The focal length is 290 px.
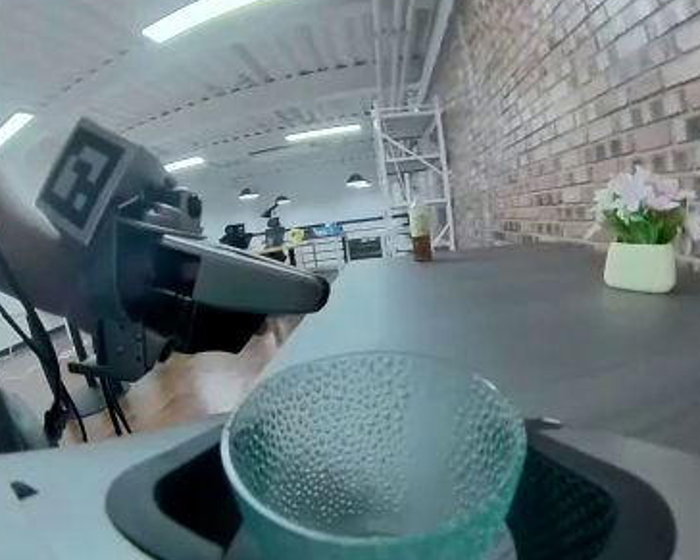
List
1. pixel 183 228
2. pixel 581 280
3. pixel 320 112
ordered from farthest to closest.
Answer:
pixel 320 112 > pixel 581 280 > pixel 183 228

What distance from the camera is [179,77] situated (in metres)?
2.737

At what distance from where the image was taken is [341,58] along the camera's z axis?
2948 millimetres

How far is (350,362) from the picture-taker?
4.44 inches

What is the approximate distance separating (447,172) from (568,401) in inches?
99.48

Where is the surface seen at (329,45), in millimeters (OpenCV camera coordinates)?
(-266, -2556, 2660)

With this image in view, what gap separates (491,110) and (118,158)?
1667 millimetres

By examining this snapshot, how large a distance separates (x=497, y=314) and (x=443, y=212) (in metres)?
2.652

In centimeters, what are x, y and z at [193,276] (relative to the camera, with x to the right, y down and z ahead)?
(-8.9, -0.2, 15.7)

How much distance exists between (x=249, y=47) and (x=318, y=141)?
2.062 metres

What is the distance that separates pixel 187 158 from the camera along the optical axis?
14.947 ft

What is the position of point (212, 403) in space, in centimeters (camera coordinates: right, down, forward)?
(-83.1, 73.5, 160.4)

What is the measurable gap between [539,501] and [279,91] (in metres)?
4.249

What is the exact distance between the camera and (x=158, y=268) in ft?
0.521

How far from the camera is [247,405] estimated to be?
0.101 m

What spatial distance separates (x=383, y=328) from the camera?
40.5 centimetres

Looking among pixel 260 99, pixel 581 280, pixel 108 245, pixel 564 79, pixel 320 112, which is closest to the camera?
pixel 108 245

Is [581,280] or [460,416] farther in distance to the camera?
[581,280]

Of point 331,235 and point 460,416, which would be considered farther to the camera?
point 331,235

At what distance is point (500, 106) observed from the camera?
117.4cm

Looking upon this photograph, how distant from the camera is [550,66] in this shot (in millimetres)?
715

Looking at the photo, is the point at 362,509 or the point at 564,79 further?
the point at 564,79

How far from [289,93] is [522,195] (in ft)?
11.080
